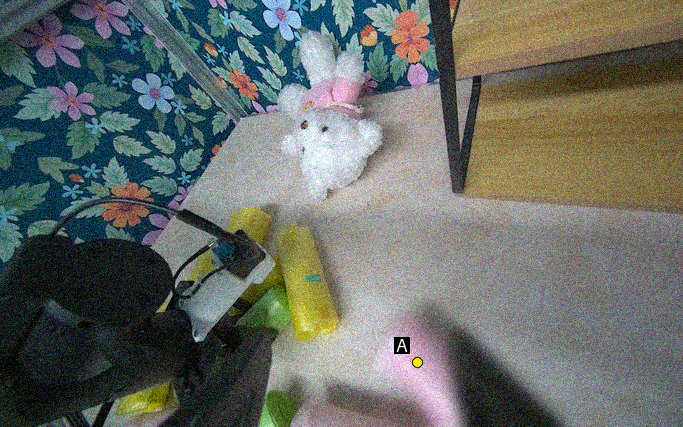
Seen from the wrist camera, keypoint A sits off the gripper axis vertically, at 0.116 meters down.
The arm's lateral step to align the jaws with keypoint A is 0.051 meters to the right.
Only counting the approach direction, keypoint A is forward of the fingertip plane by 0.068 meters.
